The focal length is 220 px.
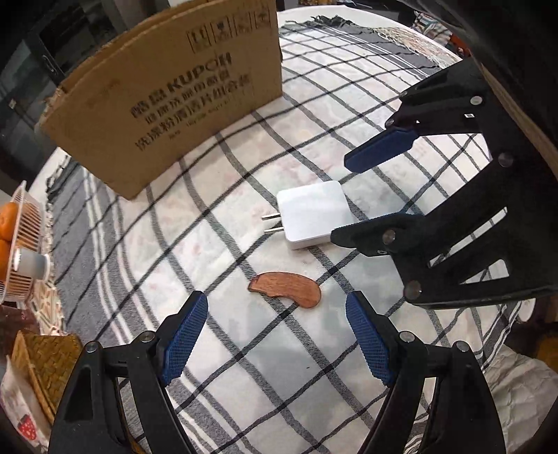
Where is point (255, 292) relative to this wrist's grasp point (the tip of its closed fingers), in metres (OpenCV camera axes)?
(-0.017, 0.010, 0.038)

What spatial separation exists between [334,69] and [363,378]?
400mm

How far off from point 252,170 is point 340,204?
9.4cm

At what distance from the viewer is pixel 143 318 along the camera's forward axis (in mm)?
168

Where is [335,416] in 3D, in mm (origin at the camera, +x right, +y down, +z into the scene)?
(50, 152, 130)

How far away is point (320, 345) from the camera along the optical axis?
15.2cm

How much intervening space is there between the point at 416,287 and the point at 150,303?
20.7 cm

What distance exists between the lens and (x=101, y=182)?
0.743 feet

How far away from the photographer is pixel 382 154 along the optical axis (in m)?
0.12

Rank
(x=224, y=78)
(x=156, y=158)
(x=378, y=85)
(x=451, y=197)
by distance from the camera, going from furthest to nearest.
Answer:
(x=378, y=85), (x=156, y=158), (x=224, y=78), (x=451, y=197)

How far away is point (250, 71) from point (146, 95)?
0.11 metres

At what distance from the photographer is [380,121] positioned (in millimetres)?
213

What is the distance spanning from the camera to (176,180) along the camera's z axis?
0.21m

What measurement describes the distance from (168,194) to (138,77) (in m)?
0.13

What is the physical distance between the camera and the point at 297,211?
0.533 feet

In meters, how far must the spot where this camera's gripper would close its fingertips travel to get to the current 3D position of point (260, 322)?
0.05

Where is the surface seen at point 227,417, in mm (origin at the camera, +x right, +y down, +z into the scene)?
(-43, 159, 136)

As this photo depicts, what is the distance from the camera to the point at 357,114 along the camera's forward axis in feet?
0.71

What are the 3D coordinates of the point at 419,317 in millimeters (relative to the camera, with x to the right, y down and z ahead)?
(126, 70, 148)

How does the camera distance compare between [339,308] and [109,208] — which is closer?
[339,308]

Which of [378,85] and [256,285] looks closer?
[256,285]

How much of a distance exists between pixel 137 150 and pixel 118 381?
0.25 m

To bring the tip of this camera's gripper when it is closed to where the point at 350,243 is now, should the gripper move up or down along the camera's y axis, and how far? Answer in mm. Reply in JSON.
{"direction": "up", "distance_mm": 31}

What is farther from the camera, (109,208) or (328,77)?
(328,77)

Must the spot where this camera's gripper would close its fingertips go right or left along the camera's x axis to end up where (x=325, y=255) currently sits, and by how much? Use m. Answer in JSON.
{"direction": "right", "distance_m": 0.041}

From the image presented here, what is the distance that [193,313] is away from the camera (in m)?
0.10

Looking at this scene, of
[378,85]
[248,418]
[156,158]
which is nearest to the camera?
[248,418]
